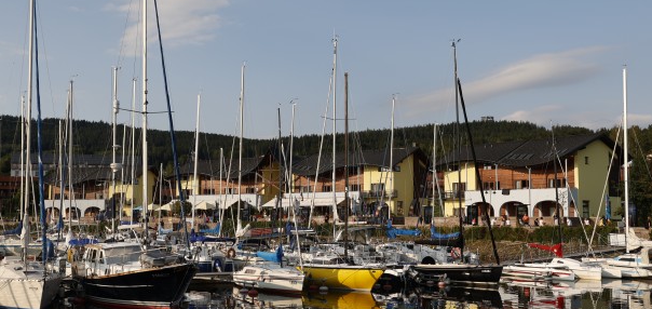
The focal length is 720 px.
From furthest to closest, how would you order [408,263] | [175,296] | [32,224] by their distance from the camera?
[32,224] → [408,263] → [175,296]

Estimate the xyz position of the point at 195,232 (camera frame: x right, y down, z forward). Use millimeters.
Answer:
(-9213, 5542, 50730)

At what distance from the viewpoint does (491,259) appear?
185 feet

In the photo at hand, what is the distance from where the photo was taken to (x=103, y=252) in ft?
106

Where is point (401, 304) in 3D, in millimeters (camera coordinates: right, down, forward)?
(3698, 7374, 35496)

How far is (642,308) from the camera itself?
33627 mm

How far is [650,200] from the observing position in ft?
241

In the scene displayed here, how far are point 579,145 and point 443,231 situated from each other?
18505 millimetres

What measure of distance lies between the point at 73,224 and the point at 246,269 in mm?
38362

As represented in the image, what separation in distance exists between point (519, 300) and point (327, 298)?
32.1 feet

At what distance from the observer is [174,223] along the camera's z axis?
76.3 meters

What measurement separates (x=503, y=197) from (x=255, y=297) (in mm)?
43468

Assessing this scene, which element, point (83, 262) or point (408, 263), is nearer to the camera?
point (83, 262)

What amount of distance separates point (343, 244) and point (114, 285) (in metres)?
18.5

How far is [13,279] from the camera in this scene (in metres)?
30.6

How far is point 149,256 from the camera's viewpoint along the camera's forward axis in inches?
1230

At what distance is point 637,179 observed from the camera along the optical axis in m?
74.7

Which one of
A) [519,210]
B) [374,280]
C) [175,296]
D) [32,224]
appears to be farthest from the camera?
[519,210]

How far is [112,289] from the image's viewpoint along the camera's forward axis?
30902 mm

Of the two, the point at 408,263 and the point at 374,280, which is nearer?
the point at 374,280

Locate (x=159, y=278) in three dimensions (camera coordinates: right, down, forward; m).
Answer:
(-6.98, 5.17, 29.99)

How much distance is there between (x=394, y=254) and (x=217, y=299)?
14168 mm

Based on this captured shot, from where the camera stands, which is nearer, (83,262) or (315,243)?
(83,262)
